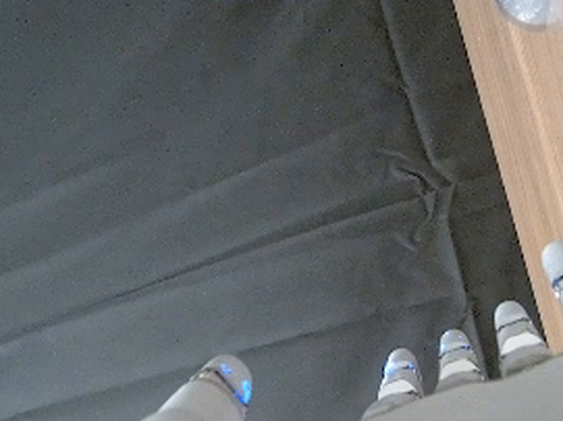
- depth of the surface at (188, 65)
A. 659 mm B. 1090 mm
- A.
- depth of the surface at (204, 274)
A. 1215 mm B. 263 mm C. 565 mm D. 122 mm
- C.
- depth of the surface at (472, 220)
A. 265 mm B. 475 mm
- B.
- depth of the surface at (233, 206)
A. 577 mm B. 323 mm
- A.
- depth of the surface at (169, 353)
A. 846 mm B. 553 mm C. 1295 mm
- B.
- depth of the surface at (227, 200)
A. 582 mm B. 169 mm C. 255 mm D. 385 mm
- A.
